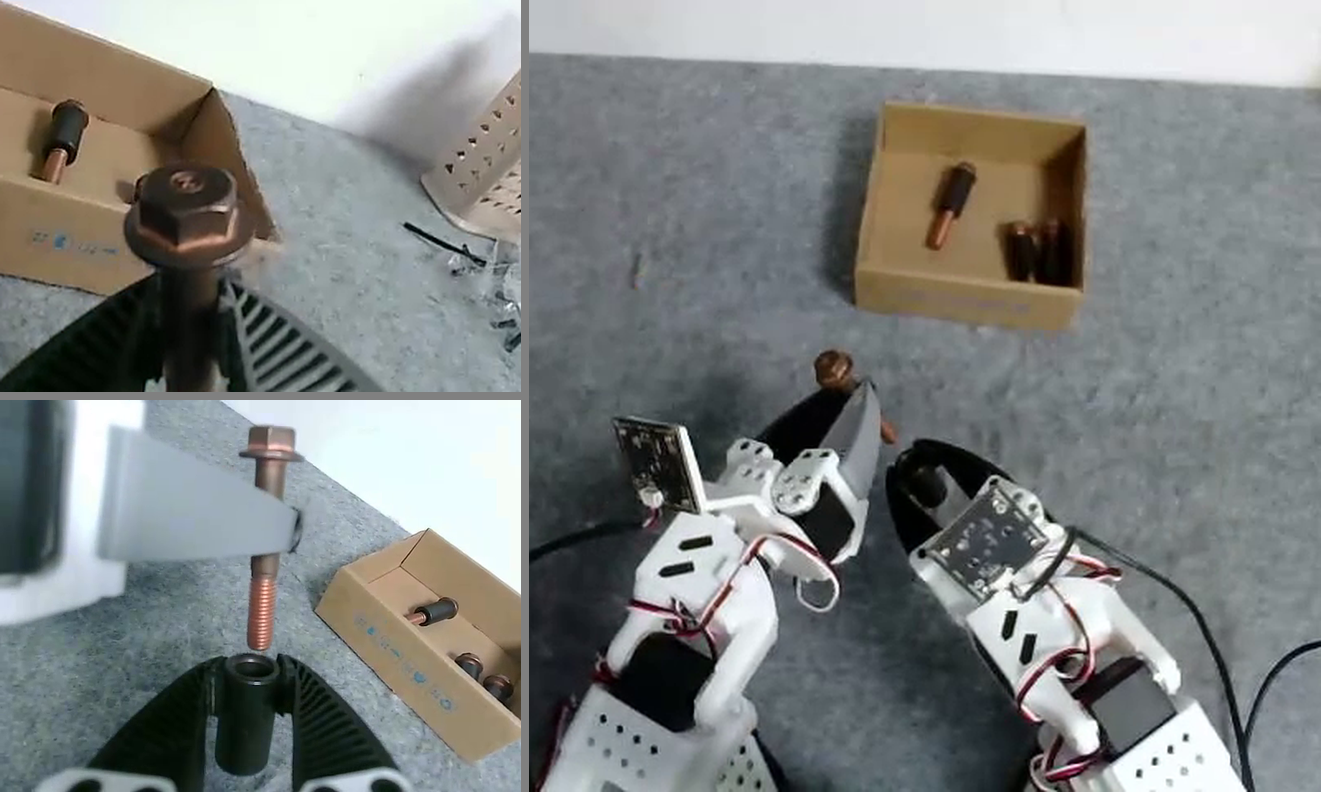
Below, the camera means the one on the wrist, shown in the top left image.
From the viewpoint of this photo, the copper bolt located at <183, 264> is 9.9cm away.
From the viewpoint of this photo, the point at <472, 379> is 41.8cm away.
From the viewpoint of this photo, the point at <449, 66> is 62.3cm away.
